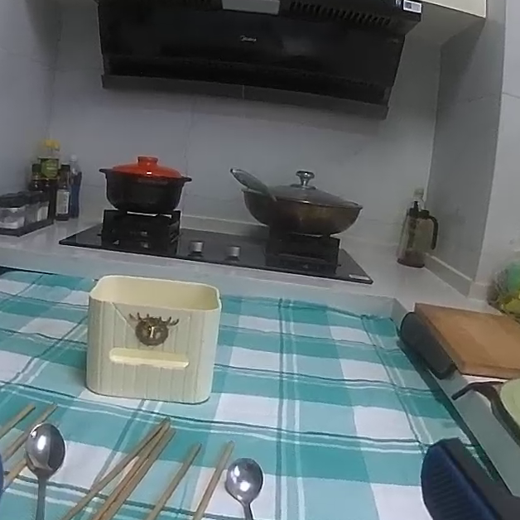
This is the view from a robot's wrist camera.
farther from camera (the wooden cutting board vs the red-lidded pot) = the red-lidded pot
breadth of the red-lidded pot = 0.201 meters
